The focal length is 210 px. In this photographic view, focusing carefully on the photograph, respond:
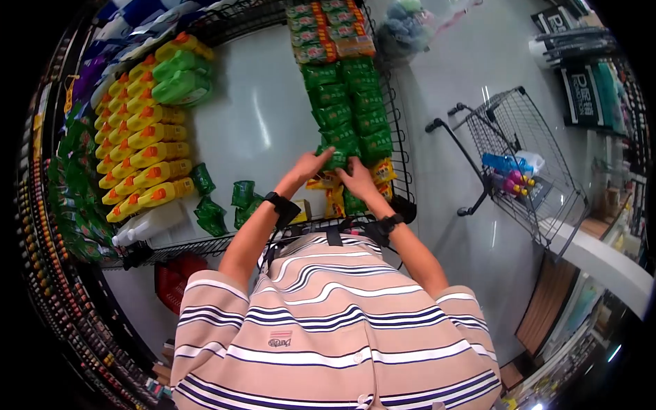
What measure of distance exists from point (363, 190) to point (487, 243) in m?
1.94

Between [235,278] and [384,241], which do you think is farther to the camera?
[384,241]

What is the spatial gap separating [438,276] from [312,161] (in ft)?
1.23

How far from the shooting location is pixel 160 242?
0.73 m

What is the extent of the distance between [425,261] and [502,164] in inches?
33.95

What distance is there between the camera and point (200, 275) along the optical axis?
27.5cm

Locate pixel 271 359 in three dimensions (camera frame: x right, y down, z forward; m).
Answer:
(-0.058, 0.152, 0.165)

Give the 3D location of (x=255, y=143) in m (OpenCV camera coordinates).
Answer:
(-0.368, -0.307, 0.998)

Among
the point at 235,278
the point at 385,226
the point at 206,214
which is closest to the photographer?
the point at 235,278

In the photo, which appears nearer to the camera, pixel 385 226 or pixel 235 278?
pixel 235 278

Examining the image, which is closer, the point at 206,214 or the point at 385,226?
the point at 385,226

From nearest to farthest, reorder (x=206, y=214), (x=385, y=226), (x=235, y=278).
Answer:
(x=235, y=278) → (x=385, y=226) → (x=206, y=214)

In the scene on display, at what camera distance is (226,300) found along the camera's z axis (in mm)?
251

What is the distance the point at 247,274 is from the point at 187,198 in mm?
532

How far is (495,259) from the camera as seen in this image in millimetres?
1674

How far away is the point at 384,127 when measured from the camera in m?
0.57

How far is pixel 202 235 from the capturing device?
2.482 feet

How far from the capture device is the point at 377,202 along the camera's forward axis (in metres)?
0.47

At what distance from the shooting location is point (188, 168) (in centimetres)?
65.5

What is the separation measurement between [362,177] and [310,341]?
0.39 meters

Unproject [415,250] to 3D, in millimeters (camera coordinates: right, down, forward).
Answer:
(181, 94, 410)

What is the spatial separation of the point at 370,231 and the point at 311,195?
0.956 feet

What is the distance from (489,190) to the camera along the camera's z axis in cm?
99.1
